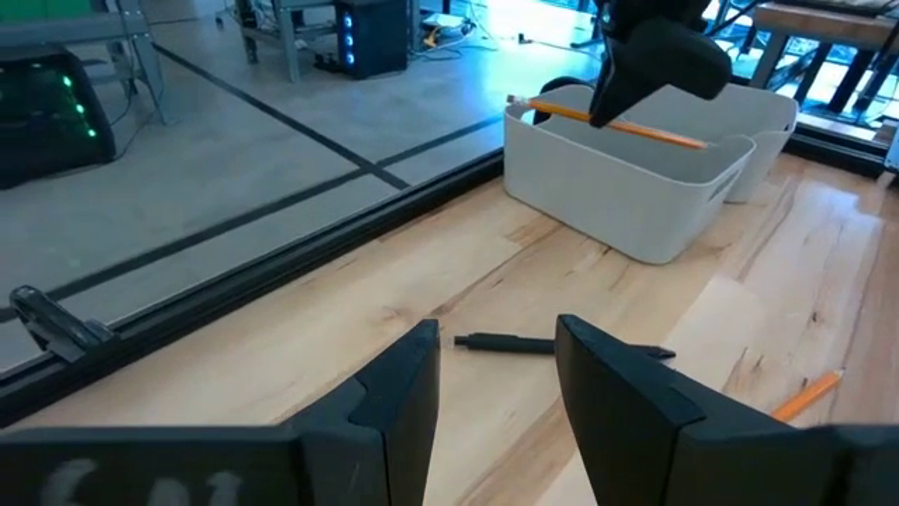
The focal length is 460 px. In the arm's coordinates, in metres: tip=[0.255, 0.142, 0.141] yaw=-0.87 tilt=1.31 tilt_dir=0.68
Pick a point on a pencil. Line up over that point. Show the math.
Pencil: at (812, 392)
Where the gripper would land: below the picture
Gap right in the picture ≈ 0.226 m
Gap up in the picture ≈ 0.105 m
Picture right, in the arm's axes = (cos(yaw), sin(yaw)) = (cos(-0.87), sin(-0.87)) = (0.645, -0.764)
Picture up, in the arm's axes = (-sin(yaw), cos(yaw)) = (0.764, 0.645)
Move = gap right × picture right + gap up × picture up = 0.226 × (0.645, -0.764) + 0.105 × (0.764, 0.645) = (0.226, -0.105) m
Goal = tip + move = (0.255, 0.142) + (0.226, -0.105) = (0.481, 0.037) m
Distance to move = √(0.226² + (-0.105)²) = 0.249 m
Already lined up (within 0.02 m)? 0.249 ≥ 0.02, so no
